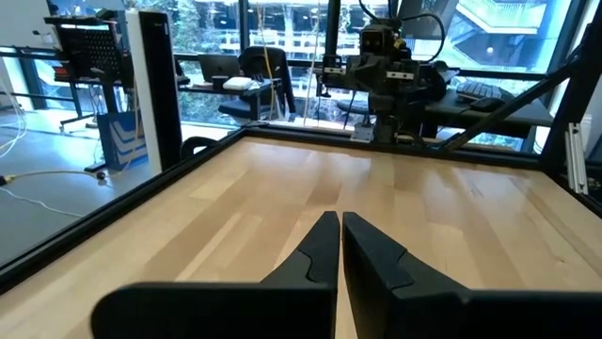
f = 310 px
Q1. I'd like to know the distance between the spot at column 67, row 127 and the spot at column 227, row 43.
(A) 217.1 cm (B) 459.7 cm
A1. (A) 217.1 cm

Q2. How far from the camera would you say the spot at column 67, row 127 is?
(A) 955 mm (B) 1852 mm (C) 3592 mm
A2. (C) 3592 mm

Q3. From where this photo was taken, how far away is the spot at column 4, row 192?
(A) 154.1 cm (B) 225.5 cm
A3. (B) 225.5 cm

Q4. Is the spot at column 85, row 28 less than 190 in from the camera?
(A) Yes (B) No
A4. (A) Yes

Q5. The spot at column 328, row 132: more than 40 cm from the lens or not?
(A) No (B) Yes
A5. (B) Yes

